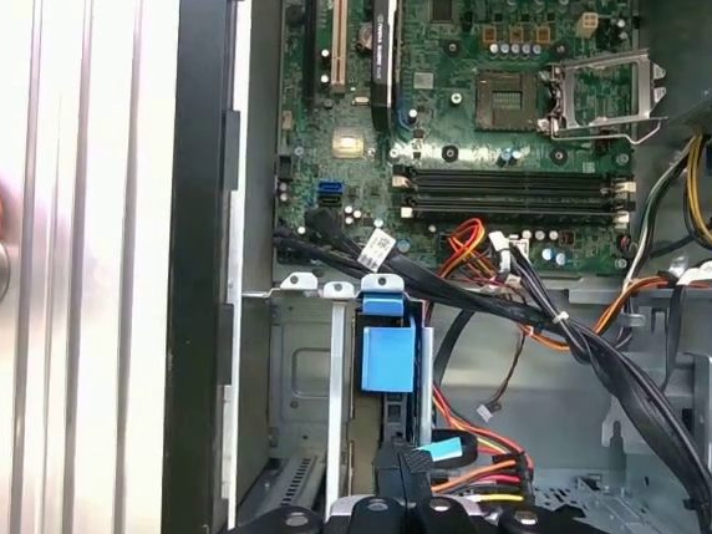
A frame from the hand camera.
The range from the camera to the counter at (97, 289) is 37.4 cm.
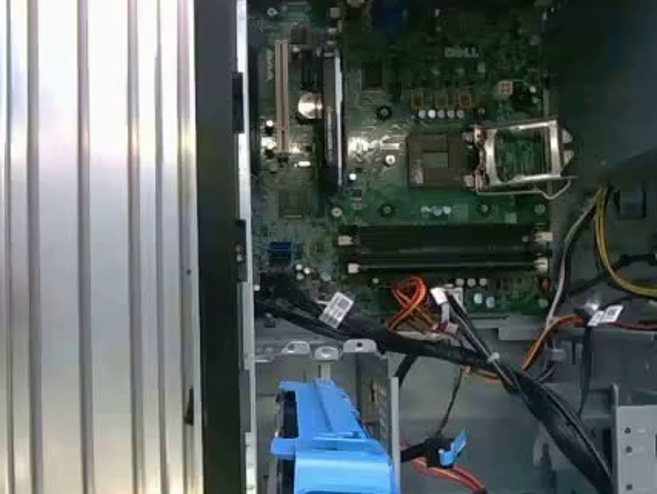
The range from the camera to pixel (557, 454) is 42.4 cm.
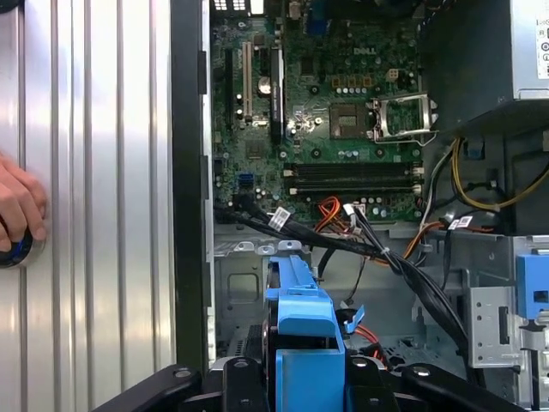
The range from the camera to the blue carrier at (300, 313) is 10.9 cm.
